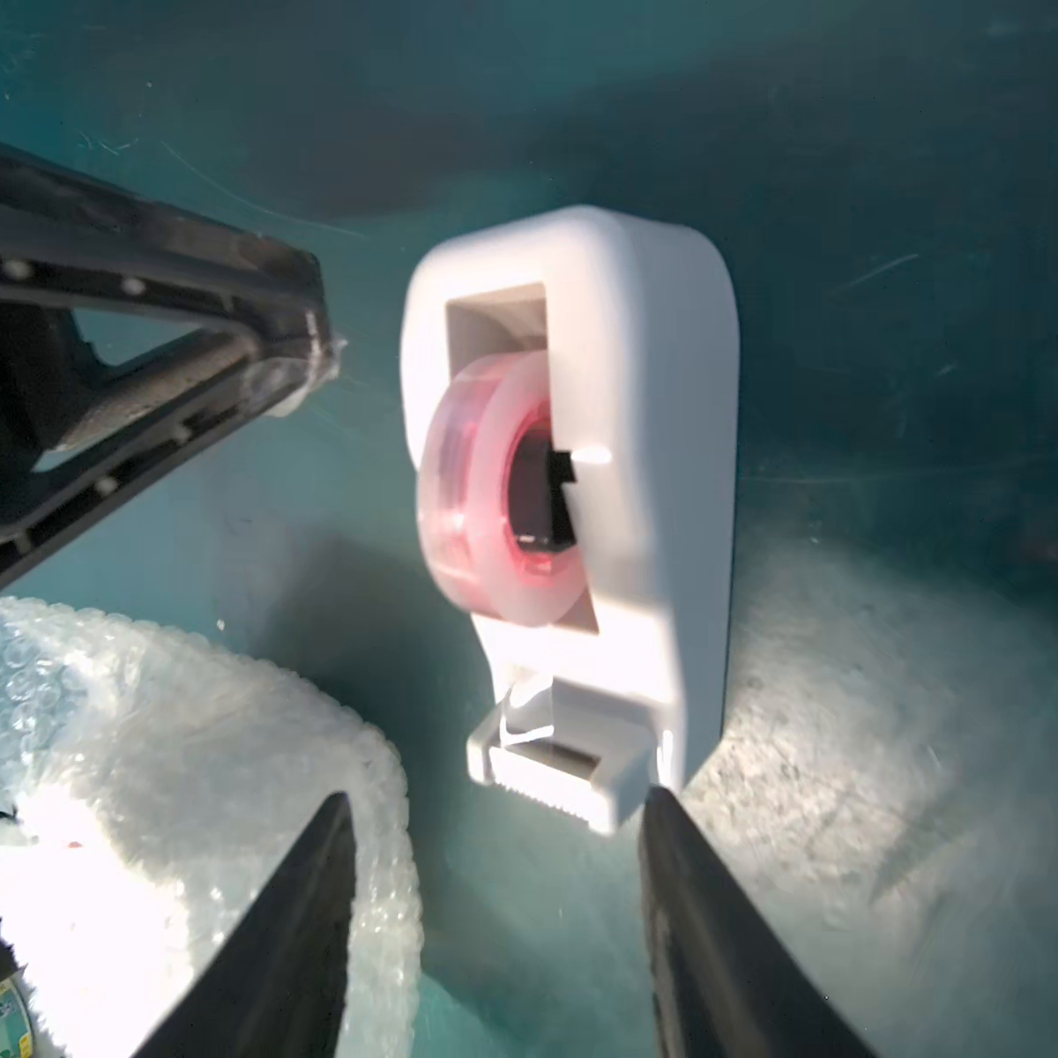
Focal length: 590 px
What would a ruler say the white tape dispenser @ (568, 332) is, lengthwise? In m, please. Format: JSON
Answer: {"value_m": 0.108}
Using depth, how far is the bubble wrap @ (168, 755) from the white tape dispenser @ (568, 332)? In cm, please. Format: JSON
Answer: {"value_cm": 17.7}
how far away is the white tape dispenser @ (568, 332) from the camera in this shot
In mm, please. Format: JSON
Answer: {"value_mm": 102}
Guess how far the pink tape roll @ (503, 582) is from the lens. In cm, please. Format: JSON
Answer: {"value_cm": 10.8}
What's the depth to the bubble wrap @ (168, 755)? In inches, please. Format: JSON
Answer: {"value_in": 7.5}
